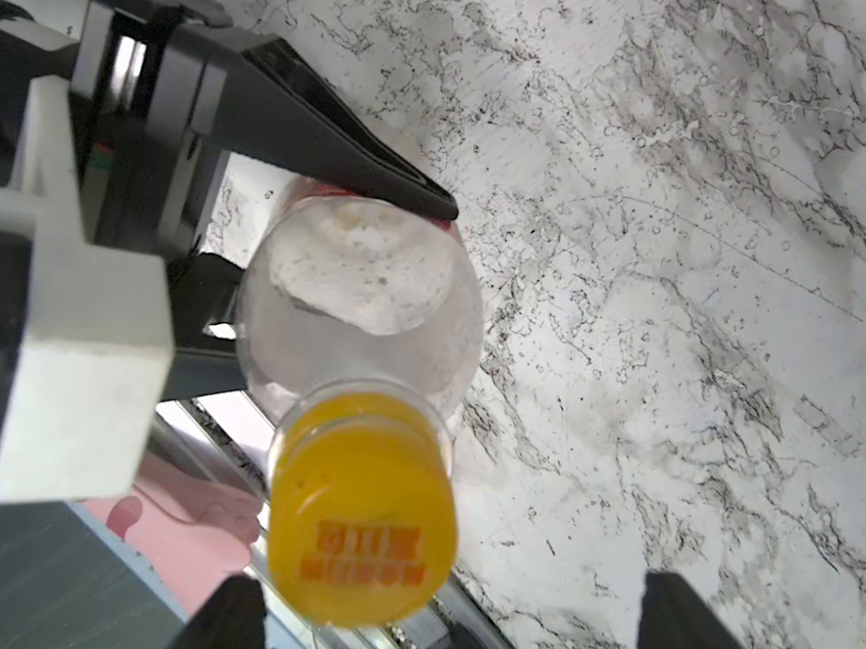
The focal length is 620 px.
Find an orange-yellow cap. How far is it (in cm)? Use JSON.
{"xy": [362, 514], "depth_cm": 9.9}
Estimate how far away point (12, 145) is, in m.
0.163
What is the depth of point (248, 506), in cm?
32.3
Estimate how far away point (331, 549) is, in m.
0.098
